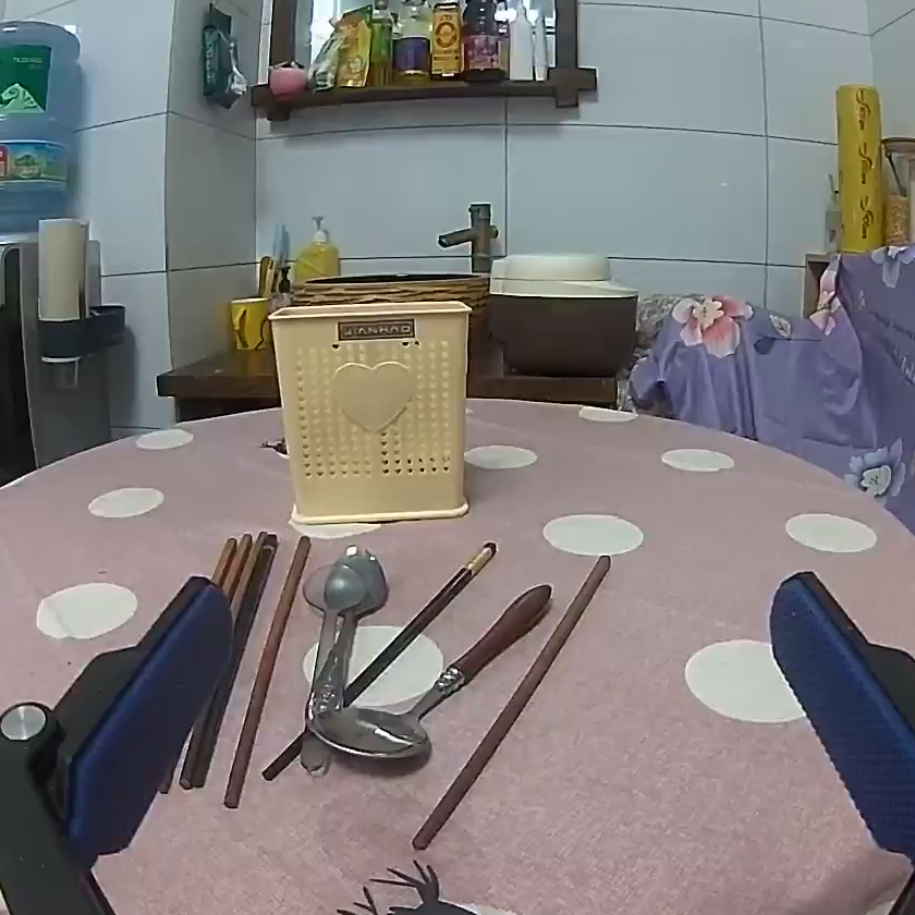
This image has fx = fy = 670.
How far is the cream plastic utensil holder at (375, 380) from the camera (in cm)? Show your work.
Real size ≈ 13.0 cm
Edge pixels: (283, 415), (464, 410)
Apparent size = sqrt((464 - 283)^2 + (415 - 410)^2) = 181 px
Distance from the camera = focal length * real size / apparent size = 670 * 13.0 / 181 = 48.1 cm
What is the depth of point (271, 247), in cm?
148.9
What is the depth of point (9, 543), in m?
0.404
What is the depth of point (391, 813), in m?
0.210
